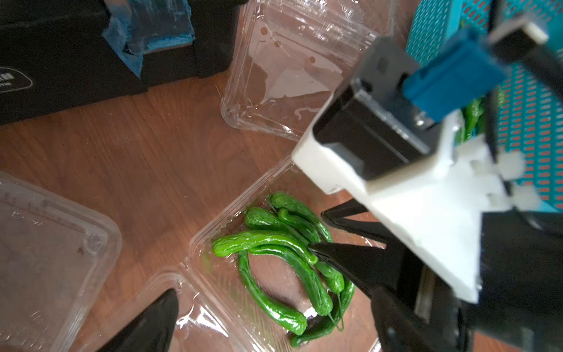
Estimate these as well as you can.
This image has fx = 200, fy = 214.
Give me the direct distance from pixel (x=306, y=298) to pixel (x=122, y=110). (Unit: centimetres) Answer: 25.9
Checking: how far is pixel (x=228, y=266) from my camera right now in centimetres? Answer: 19.6
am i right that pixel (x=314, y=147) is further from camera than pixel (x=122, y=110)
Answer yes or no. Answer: No
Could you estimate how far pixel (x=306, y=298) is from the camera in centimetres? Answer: 21.0
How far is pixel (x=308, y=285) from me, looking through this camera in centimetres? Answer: 19.7
